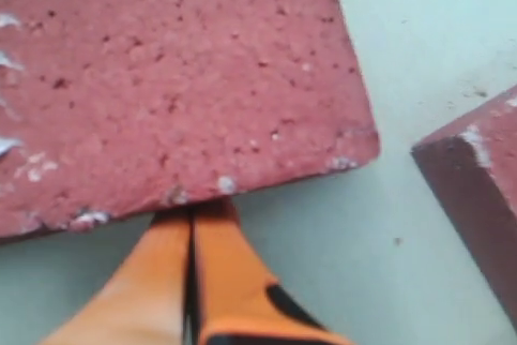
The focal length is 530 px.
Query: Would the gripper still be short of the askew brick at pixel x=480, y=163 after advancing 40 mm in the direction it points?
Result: yes
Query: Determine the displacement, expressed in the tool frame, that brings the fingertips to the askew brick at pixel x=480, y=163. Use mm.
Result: right: 114, down: 27, forward: 86
